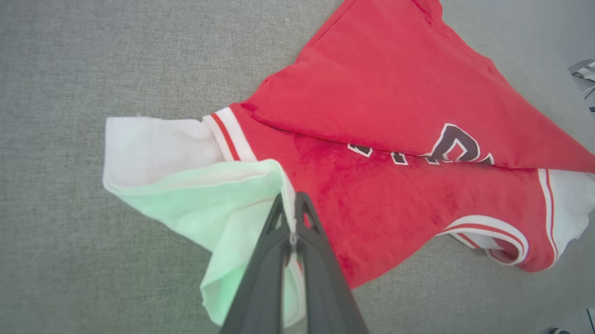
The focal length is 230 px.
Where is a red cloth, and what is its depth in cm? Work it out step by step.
Position in the image: (389, 89)
Opposite edges: (305, 46), (513, 263)
Size in the image = sqrt((513 - 305)^2 + (263 - 46)^2) = 301 px
True size: about 24.1 cm
Depth = focal length * true size / size in the image = 230 * 24.1 / 301 = 18.4 cm
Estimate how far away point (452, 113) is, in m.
0.21
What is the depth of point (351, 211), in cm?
13.8
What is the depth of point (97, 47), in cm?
14.2
